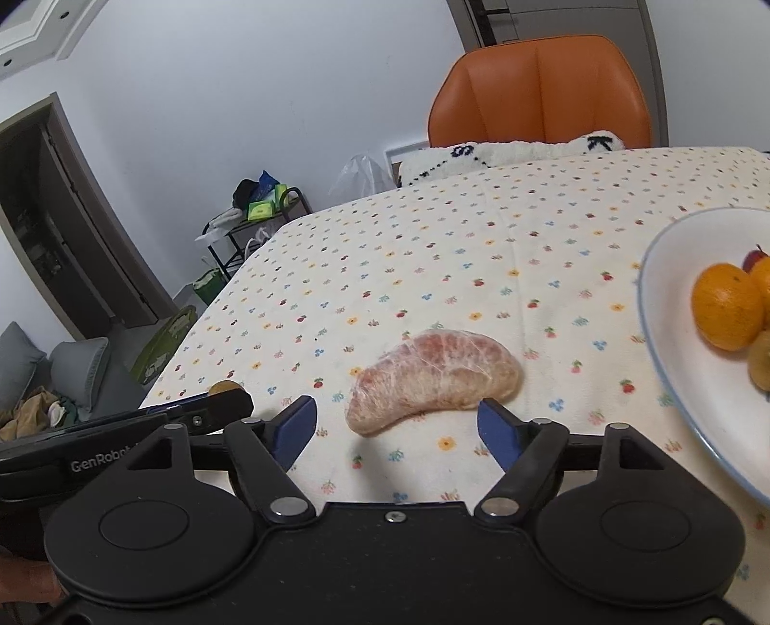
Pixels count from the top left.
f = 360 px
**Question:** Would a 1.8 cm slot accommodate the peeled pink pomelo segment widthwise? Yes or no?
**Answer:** no

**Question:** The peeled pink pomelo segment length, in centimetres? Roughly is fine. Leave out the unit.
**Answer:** 8

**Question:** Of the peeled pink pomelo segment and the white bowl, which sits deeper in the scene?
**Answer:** peeled pink pomelo segment

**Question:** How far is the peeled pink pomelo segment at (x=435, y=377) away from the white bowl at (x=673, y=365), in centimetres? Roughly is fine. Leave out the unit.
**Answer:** 11

